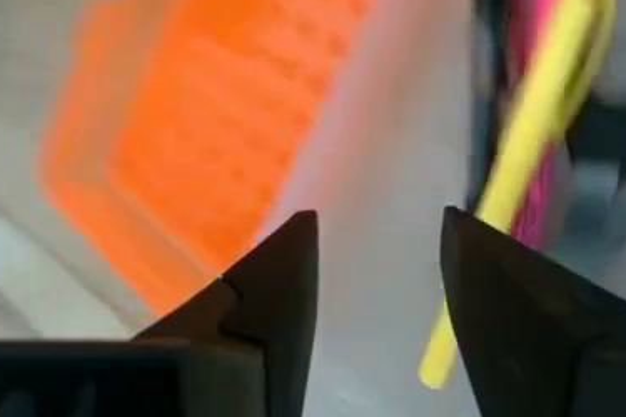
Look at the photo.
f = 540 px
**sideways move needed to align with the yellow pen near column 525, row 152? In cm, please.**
Right: 4.2 centimeters

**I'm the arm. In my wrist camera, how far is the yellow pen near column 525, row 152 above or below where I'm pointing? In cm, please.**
Up: 0.1 centimeters

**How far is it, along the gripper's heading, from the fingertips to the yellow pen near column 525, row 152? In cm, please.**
~3.8 centimeters

